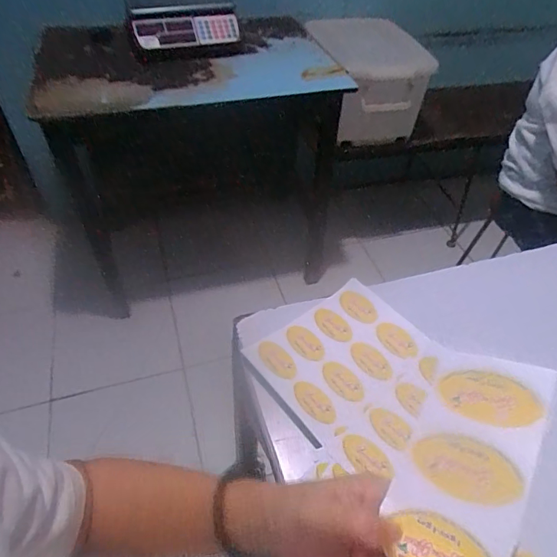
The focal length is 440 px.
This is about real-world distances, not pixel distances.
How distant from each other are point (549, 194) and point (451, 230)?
1.019 metres

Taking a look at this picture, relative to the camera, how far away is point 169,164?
141.1 centimetres

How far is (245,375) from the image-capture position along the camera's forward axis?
0.562 m

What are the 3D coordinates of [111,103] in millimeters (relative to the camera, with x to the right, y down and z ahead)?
(-409, -430, 1088)

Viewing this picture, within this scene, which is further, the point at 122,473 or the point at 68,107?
the point at 68,107

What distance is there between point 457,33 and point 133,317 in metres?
1.678

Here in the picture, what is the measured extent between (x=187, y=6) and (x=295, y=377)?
1.090 m

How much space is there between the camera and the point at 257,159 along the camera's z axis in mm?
1385

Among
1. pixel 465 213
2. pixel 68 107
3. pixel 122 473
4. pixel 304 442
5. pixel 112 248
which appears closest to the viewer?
pixel 122 473

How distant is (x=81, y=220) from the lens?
1.779 meters

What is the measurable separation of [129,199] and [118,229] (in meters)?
0.186

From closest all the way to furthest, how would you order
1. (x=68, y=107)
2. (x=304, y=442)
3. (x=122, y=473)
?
(x=122, y=473) < (x=304, y=442) < (x=68, y=107)

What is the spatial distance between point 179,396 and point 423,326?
999 millimetres

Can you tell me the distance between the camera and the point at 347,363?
0.576 meters

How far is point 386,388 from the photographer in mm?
550

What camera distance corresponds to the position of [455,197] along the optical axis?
74.17 inches

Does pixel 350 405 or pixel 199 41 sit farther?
pixel 199 41

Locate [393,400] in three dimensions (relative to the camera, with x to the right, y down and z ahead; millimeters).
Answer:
(139, 147, 534)

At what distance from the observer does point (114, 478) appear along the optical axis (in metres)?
0.384

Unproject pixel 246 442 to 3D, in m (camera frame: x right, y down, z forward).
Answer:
(-0.038, 0.199, 0.539)

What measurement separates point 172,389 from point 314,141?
0.909m

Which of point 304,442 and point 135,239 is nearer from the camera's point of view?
point 304,442

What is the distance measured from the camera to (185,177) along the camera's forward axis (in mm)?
1459
